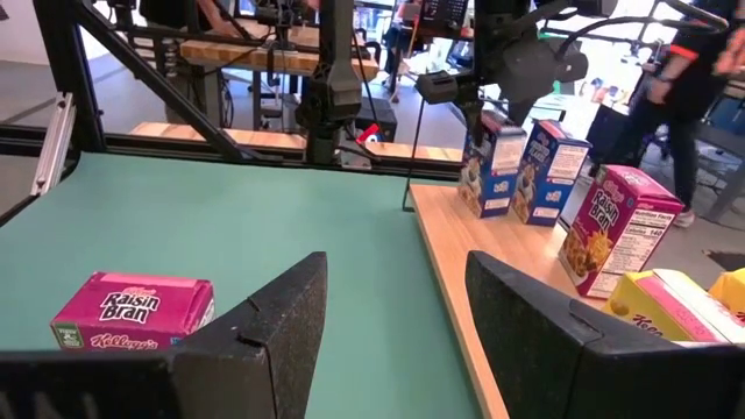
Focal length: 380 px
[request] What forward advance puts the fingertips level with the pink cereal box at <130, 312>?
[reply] Approx. 80 millimetres
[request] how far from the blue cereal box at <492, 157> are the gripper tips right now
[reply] Approx. 373 millimetres
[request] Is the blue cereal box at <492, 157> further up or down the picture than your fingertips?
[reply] Up
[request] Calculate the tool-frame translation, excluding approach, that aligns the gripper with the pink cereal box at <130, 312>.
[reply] Left: 145 millimetres, then down: 74 millimetres
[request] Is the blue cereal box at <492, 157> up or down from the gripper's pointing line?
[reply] Down
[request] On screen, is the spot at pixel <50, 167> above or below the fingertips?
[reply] Above
